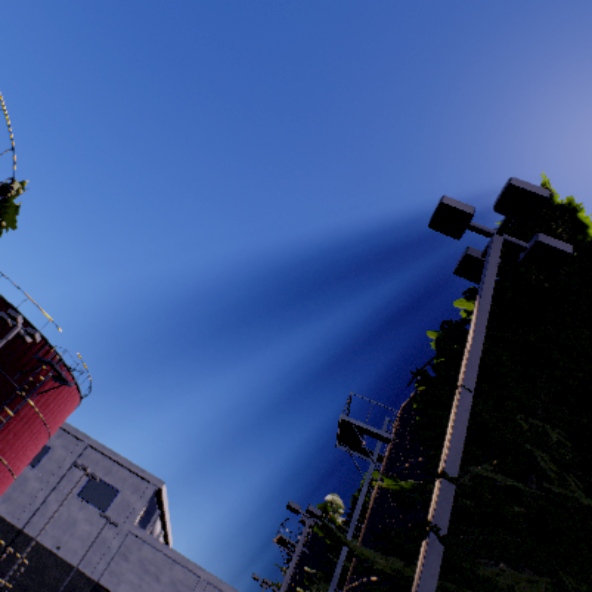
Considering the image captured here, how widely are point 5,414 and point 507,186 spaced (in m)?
31.6

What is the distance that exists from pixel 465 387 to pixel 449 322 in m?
3.08

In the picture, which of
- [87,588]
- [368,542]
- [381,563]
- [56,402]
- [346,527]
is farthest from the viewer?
[87,588]

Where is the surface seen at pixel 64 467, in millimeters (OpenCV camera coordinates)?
(-26991, 19246, 57355)

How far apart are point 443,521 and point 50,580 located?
59.1 metres

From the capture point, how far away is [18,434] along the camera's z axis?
30.9 m

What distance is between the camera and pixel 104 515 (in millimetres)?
53623

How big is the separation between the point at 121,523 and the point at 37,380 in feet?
103

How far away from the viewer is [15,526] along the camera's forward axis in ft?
175

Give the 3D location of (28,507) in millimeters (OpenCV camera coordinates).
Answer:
(-29318, 22461, 54556)

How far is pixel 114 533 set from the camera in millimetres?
55021

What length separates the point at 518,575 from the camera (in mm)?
6547

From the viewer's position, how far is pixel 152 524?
213 feet

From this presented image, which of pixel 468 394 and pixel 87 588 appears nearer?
pixel 468 394

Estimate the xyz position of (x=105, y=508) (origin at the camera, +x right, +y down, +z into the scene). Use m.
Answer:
(-21.51, 23.23, 56.34)

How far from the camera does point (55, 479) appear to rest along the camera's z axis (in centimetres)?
5653

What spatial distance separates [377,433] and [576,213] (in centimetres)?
1058

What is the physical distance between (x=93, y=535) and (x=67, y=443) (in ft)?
35.9

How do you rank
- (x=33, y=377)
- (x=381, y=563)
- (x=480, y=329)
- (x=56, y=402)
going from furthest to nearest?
(x=56, y=402) → (x=33, y=377) → (x=480, y=329) → (x=381, y=563)

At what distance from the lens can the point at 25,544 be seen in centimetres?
5308

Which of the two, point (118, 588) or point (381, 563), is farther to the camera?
point (118, 588)

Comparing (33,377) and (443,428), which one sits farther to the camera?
(33,377)

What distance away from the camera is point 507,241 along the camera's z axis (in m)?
8.83
